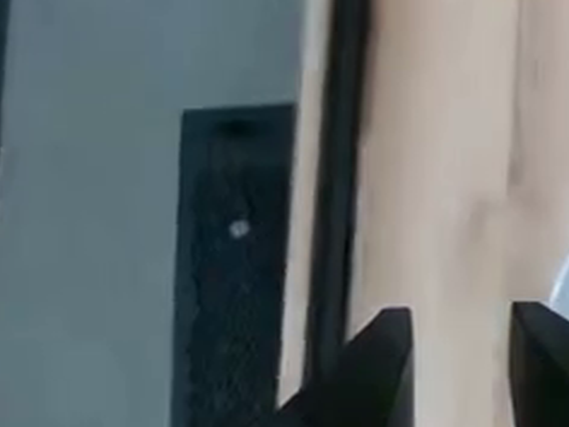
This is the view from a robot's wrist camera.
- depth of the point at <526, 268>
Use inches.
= 16.7
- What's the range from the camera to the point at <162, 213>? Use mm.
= 1670
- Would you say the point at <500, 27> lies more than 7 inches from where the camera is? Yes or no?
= Yes
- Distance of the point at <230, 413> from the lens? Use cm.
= 84.6
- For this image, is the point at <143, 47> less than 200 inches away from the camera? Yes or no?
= Yes
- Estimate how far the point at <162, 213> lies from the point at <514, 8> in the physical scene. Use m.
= 1.294
